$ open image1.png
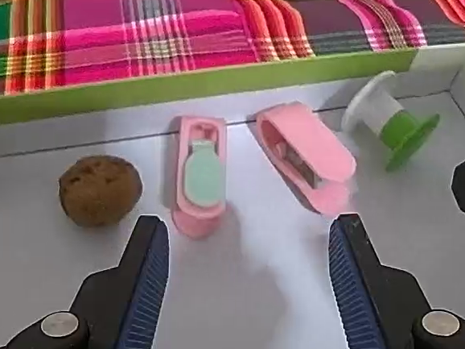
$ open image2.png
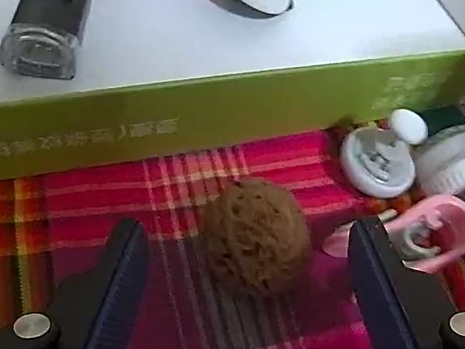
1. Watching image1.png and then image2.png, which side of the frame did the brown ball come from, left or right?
left
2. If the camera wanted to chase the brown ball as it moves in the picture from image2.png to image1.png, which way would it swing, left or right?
left
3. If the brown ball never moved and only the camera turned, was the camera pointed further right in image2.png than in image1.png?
no
